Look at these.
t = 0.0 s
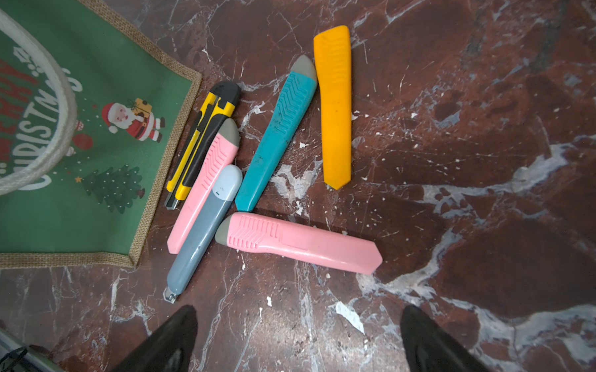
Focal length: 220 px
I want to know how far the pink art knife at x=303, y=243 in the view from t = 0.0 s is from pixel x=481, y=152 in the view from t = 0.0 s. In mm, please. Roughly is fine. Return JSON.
{"value_mm": 148}
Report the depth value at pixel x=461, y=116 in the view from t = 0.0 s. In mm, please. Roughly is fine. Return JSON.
{"value_mm": 171}
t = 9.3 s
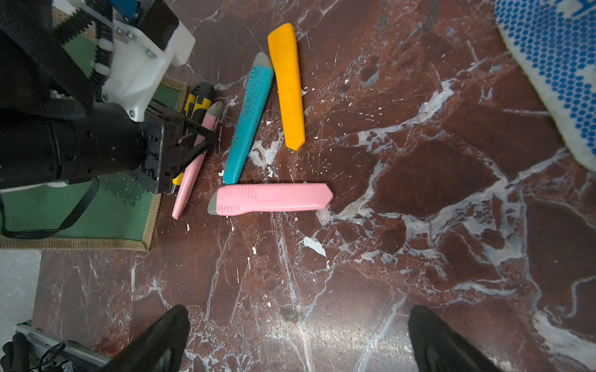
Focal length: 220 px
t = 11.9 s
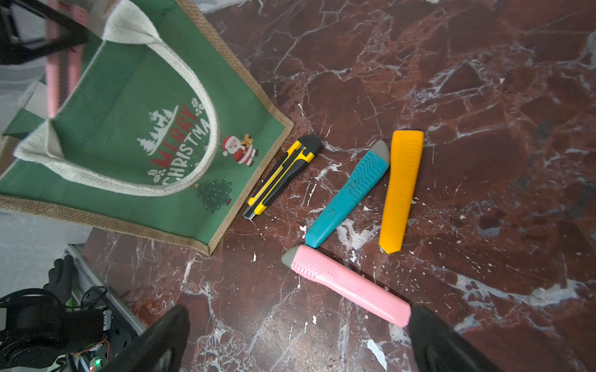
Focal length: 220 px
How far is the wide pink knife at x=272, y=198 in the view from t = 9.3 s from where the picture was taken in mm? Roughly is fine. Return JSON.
{"value_mm": 240}
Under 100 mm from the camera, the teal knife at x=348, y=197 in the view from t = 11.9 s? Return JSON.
{"value": false}
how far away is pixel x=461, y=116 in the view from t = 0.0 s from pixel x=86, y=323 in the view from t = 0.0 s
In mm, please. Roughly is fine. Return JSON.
{"value_mm": 502}
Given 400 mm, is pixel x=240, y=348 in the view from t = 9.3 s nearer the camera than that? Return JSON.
{"value": true}
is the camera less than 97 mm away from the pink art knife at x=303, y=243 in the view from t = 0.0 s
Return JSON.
{"value": false}
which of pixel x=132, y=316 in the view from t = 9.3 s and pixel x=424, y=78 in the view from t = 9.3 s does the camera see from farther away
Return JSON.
{"value": "pixel x=132, y=316 in the view from t = 9.3 s"}
